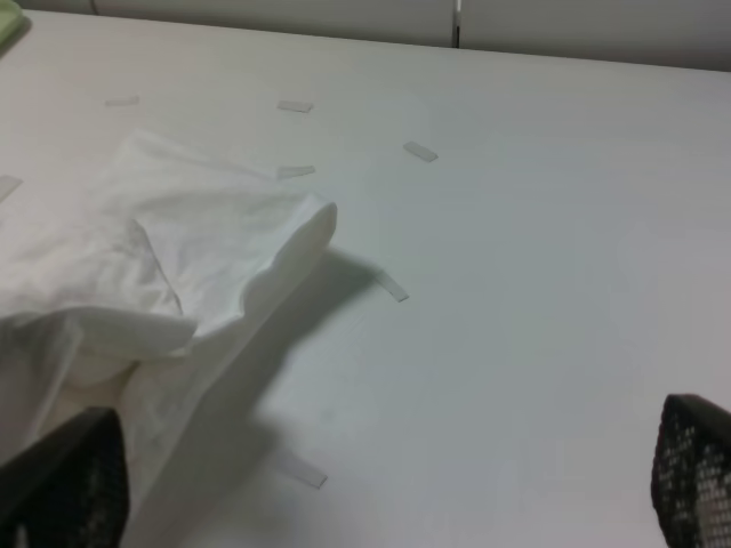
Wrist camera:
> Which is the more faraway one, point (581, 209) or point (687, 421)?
Point (581, 209).
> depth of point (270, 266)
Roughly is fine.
398 mm.
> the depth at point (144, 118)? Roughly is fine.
630 mm.
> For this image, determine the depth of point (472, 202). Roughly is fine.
533 mm.
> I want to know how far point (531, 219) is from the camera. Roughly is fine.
517 mm.
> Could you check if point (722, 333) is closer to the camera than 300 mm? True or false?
False.
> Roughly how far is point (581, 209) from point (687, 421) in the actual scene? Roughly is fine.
434 mm.
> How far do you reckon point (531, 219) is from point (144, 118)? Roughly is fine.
359 mm.
